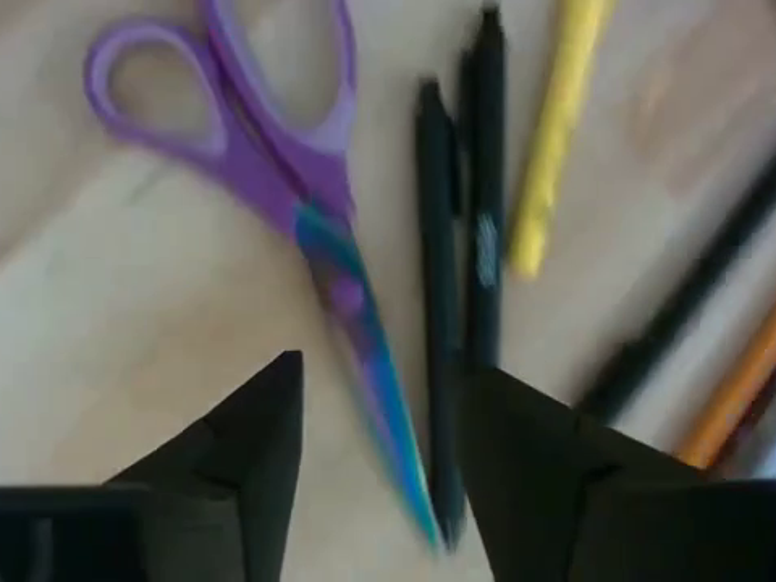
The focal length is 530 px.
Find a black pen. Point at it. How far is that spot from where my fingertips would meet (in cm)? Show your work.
Where the fingertips would meet: pixel (387, 380), depth ≈ 10.9 cm
Black pen: pixel (437, 134), depth ≈ 15.4 cm
Ahead = object depth − fingertip depth = 15.4 − 10.9 = 4.5 cm
Right of the fingertips ≈ 1.9 cm
Down from the fingertips ≈ -6.4 cm
Straight-line distance = √(ahead² + right² + down²) = √(4.5² + 1.9² + (-6.4)²) = 8.1 cm
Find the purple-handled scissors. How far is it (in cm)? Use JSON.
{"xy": [282, 168], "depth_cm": 15.2}
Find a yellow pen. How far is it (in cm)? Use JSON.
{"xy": [555, 126], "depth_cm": 15.9}
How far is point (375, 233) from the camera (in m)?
0.157
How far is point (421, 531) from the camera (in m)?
0.167
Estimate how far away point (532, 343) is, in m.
0.166
